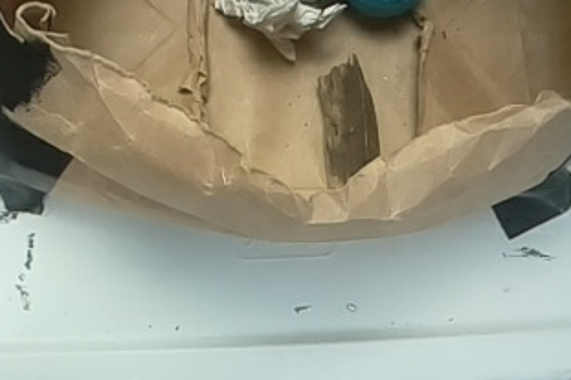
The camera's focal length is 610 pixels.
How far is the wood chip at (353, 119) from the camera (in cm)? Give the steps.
Real span ≈ 2.3 cm
Endpoints: (323, 123), (374, 117)
Span in the image = √((374 - 323)² + (123 - 117)²) = 51 px
Depth = focal length · real span / span in the image = 610 · 2.3 / 51 = 27.5 cm
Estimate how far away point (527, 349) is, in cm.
27.7
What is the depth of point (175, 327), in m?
0.280
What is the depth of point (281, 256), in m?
0.281
